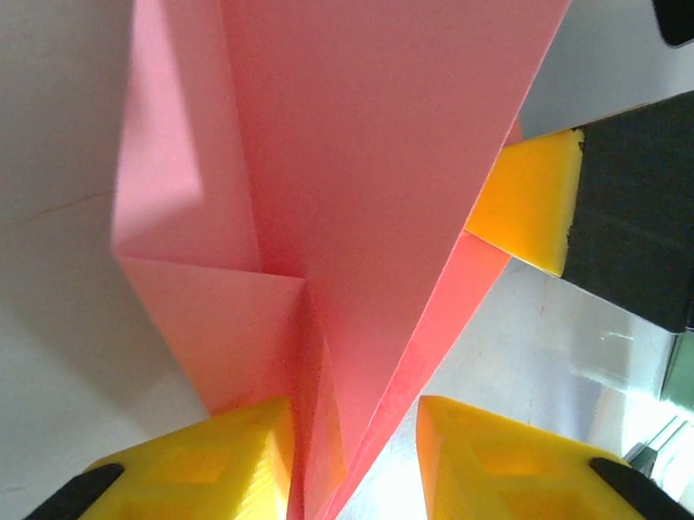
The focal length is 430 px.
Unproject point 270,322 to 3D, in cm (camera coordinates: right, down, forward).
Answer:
(-1.7, 1.4, 9.4)

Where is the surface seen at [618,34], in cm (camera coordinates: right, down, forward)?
(12.9, -10.7, 20.0)

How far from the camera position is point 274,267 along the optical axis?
0.099m

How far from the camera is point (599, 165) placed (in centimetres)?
9.6

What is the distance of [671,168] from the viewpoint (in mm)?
94

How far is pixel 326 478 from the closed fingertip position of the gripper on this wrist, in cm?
1.7

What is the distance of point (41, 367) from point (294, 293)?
5.3 centimetres

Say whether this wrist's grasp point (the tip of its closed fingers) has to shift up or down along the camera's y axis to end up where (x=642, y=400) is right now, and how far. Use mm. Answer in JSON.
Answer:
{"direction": "down", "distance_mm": 94}

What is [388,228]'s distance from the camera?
0.082m

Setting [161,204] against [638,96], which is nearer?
[161,204]

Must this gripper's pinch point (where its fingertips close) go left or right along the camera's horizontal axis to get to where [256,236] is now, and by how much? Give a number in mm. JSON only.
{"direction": "left", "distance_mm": 23}

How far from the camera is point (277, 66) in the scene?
8.3cm

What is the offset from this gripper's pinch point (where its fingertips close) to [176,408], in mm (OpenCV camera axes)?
(-44, 3, 12)

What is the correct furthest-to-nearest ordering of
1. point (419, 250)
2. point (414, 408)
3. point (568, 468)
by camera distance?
1. point (414, 408)
2. point (419, 250)
3. point (568, 468)

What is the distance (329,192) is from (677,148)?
7.7cm

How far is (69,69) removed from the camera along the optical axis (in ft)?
0.254

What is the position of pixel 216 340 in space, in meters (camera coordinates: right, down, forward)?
(-0.029, 0.018, 0.095)

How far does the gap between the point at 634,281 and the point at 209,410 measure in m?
0.104

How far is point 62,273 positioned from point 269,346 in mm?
44

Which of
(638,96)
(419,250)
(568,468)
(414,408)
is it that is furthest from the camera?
(638,96)

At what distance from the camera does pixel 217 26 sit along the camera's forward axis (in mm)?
89

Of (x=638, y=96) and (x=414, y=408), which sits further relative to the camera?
(x=638, y=96)

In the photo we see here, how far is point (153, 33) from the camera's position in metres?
0.084

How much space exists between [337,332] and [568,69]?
6.43 inches

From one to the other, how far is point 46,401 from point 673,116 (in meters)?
0.147

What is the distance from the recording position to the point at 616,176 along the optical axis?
95 millimetres
